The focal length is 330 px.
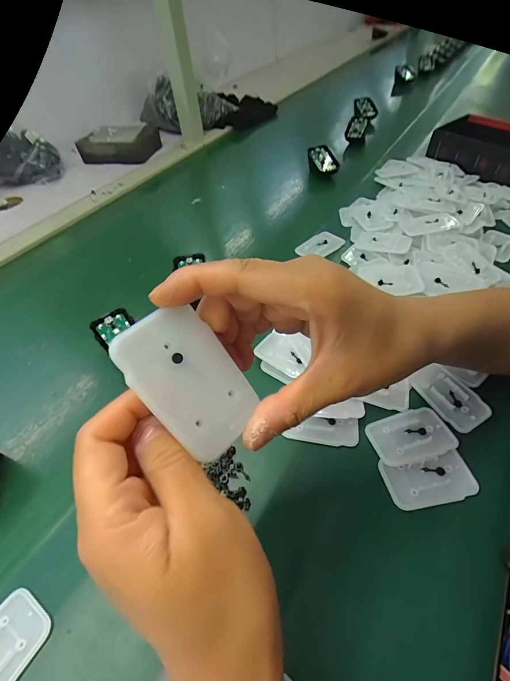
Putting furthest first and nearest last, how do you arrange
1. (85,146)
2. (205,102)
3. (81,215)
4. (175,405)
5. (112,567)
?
(205,102) > (85,146) > (81,215) > (175,405) > (112,567)

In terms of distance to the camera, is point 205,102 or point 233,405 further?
point 205,102

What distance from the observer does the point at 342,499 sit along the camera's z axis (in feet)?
0.94

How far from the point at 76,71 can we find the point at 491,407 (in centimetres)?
116.6

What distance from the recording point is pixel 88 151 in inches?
29.63

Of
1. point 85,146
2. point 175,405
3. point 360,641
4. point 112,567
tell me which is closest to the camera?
point 112,567

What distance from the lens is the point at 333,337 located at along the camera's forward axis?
0.489 feet

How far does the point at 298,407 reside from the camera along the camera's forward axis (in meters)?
0.15

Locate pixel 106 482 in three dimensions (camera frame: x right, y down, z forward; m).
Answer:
(-0.054, 0.052, 0.123)

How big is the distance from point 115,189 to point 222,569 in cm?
71.7

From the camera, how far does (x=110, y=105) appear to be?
914 mm

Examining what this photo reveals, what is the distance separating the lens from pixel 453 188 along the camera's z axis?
500 mm

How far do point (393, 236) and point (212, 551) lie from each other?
45.1 cm

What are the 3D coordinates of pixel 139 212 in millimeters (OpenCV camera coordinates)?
(-280, -310, 810)

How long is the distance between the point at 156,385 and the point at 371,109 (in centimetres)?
88.9

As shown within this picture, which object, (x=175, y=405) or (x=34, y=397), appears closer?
(x=175, y=405)

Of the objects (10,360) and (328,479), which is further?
(10,360)

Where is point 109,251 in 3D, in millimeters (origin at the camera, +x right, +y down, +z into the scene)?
(-368, -224, 845)

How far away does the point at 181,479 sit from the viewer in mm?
131

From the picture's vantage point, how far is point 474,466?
10.71 inches

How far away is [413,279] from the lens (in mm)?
387

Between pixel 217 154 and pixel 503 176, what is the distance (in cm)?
71.7

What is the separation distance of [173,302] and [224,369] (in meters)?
0.04
